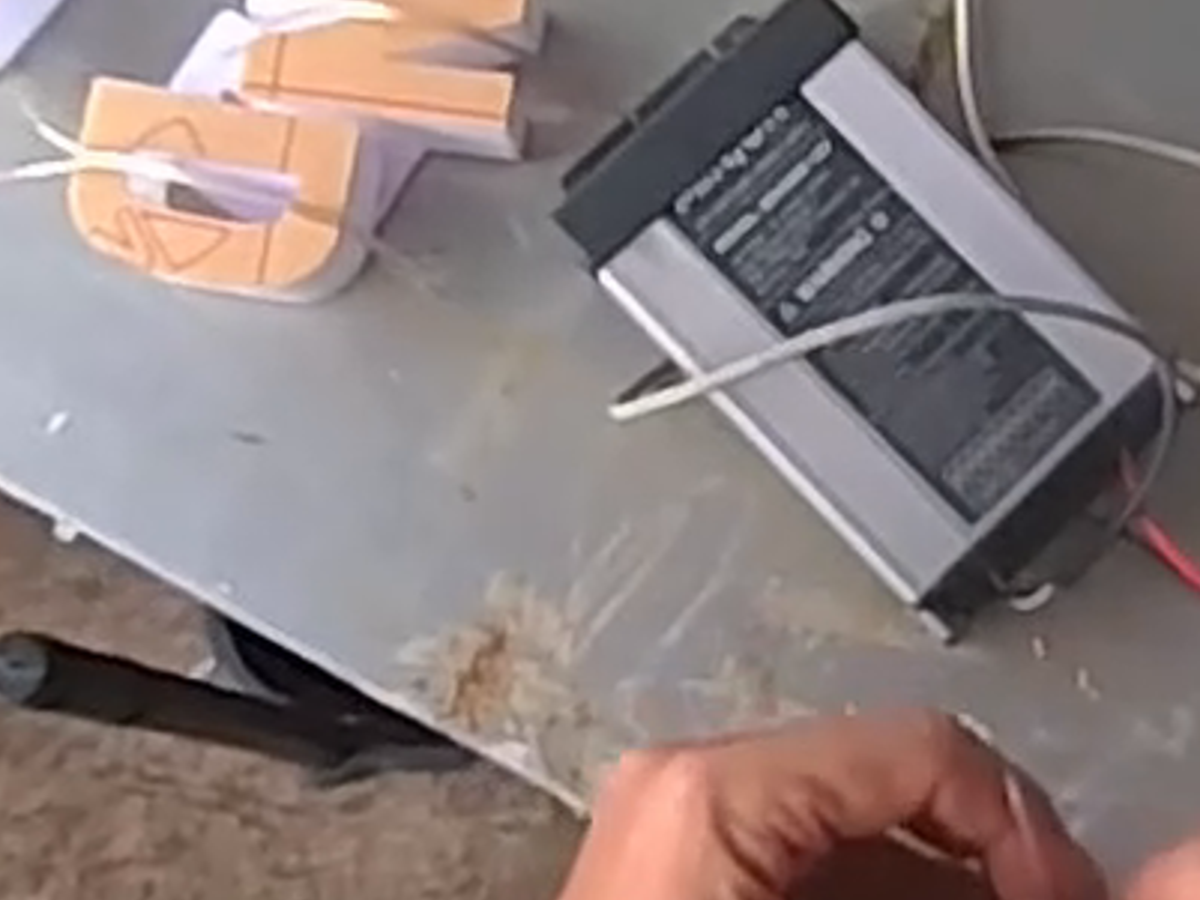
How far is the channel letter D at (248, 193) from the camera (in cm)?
65.4
